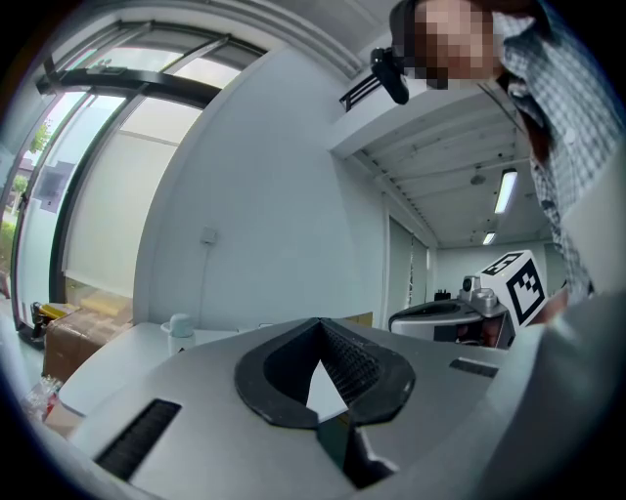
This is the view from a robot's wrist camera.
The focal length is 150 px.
How far does the spot at pixel [335, 203] lie from the point of view of this shot? (Unit: meters)

1.352

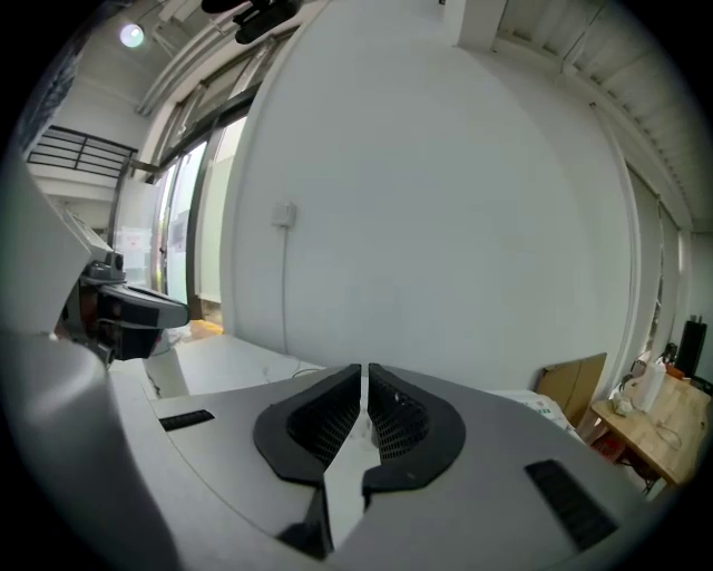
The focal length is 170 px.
How far does the spot at pixel [315, 186] lie from the point of view of this shot? (Unit: meters)

0.559

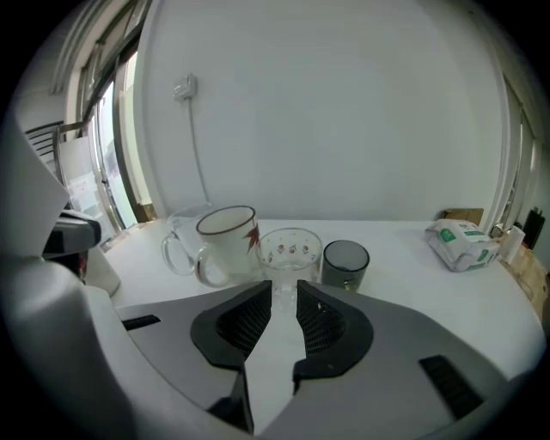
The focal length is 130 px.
How far does the spot at pixel [298, 225] lie from the point of view of this shot? (Unit: meters)

0.313

